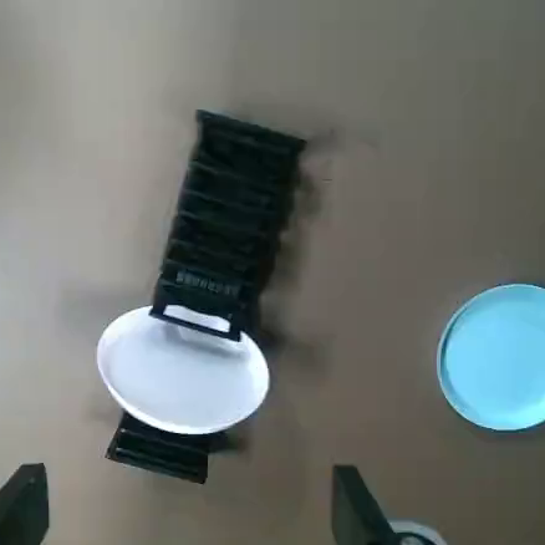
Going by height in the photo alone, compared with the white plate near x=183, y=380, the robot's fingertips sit lower.
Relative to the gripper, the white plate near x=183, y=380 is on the left.
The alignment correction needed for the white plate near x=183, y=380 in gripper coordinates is 0.03 m to the left and 0.07 m down.
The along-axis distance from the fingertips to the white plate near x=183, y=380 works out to 0.36 m.
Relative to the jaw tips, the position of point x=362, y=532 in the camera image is lower.
